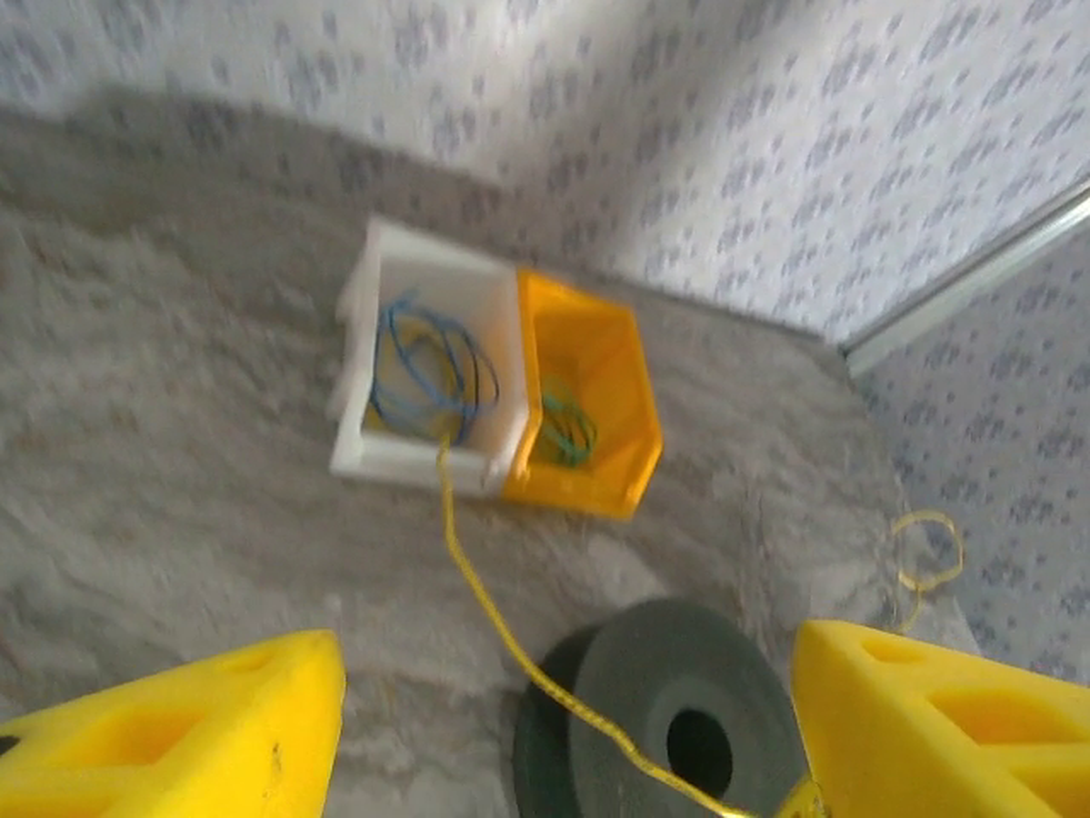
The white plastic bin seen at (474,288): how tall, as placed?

0.079 metres

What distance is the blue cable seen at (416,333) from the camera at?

0.532 metres

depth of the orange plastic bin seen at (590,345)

0.610 metres

